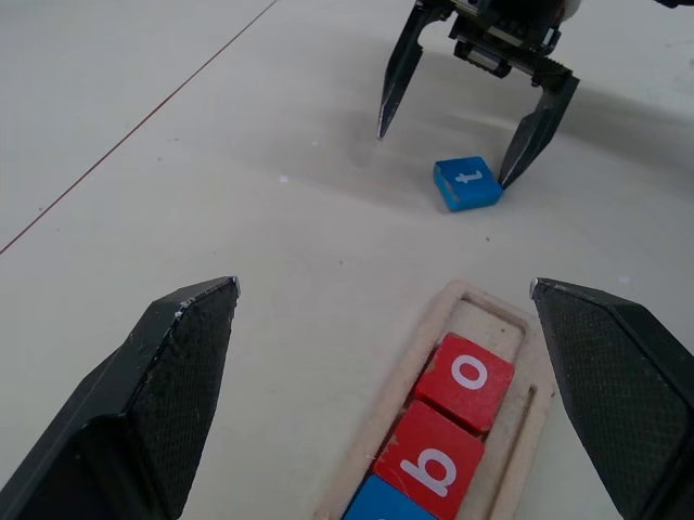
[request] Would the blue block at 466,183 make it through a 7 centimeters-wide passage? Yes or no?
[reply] yes
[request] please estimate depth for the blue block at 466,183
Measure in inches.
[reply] 9.0 inches or so.
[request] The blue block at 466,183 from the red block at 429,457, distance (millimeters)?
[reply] That's roughly 141 millimeters.
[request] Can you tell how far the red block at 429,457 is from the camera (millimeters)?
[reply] Roughly 151 millimeters from the viewpoint.
